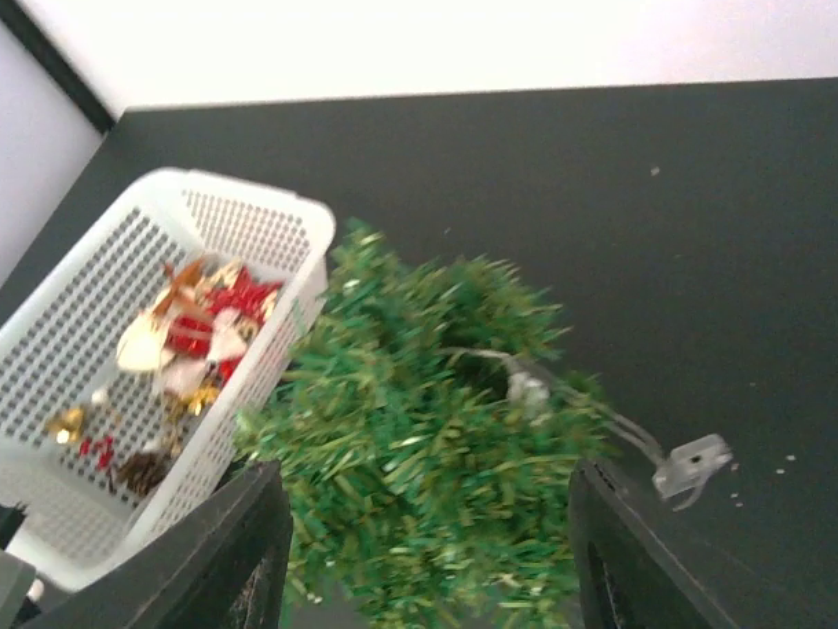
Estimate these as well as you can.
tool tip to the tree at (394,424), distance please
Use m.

0.111 meters

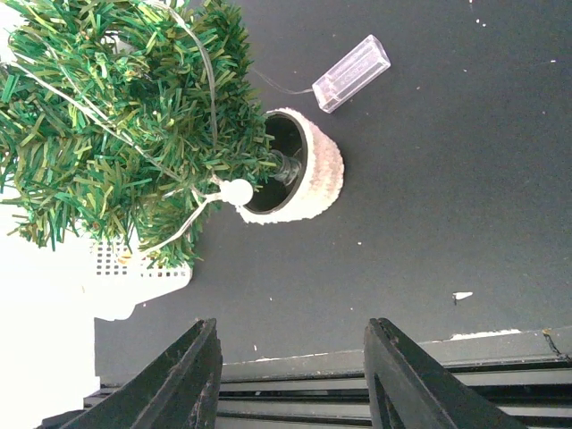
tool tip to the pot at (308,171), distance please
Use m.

0.207 meters

